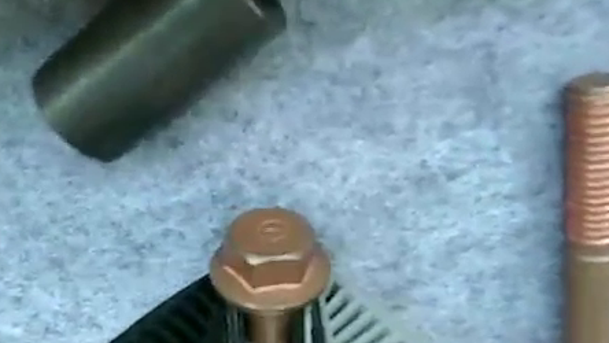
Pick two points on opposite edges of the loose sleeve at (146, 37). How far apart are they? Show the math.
Real size ≈ 1.7 cm
Endpoints: (114, 0), (198, 97)
Size in the image = √((198 - 114)² + (97 - 0)²) = 128 px
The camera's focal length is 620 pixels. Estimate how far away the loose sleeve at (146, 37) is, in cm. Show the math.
Distance = focal length · real size / size in the image = 620 · 1.7 / 128 = 8.2 cm
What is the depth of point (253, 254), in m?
0.101
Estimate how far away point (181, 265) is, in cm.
11.6
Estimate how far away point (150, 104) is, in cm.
8.6
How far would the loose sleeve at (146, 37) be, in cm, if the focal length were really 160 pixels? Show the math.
Distance = focal length · real size / size in the image = 160 · 1.7 / 128 = 2.1 cm
